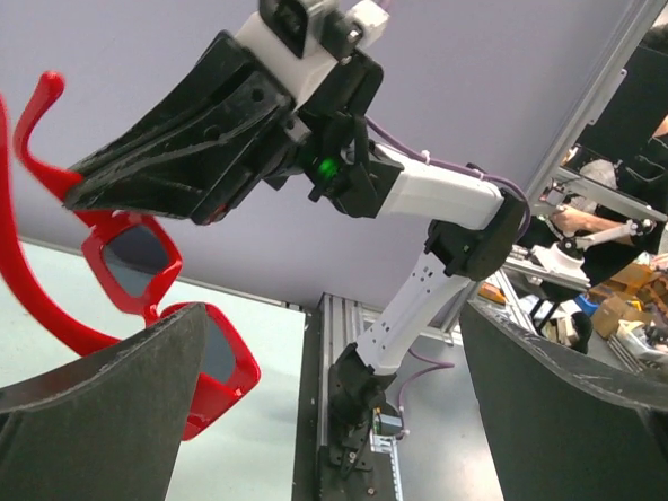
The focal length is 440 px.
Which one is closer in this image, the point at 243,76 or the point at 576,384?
the point at 576,384

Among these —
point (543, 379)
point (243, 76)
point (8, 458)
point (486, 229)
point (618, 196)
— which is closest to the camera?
point (8, 458)

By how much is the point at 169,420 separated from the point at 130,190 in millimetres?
160

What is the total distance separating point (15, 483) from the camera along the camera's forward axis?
63 mm

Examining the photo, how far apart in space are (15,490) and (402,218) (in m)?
0.84

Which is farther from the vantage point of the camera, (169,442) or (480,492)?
(480,492)

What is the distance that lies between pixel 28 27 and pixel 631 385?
0.87 metres

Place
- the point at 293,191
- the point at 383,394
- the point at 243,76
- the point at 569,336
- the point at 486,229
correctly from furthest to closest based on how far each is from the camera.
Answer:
the point at 569,336, the point at 293,191, the point at 383,394, the point at 486,229, the point at 243,76

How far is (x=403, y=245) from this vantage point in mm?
915

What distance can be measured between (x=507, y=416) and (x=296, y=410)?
0.66 meters

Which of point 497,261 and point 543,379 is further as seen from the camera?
point 497,261

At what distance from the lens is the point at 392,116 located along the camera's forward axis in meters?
0.75

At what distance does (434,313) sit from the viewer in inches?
23.09

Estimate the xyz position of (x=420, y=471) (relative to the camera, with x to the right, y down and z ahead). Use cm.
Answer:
(13.3, 34.0, 67.6)

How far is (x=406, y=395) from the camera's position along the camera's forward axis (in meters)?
0.80

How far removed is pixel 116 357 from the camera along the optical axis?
96 millimetres

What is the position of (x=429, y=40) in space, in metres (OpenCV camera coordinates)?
(0.149, -0.329, 0.685)

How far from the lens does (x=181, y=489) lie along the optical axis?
558 mm

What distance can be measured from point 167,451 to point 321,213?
2.506ft

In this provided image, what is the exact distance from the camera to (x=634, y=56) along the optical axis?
31.14 inches

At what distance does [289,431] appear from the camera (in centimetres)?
68.1

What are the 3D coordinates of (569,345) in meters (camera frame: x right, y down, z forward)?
(1.015, 0.412, 1.887)

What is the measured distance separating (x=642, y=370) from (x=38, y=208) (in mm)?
2672
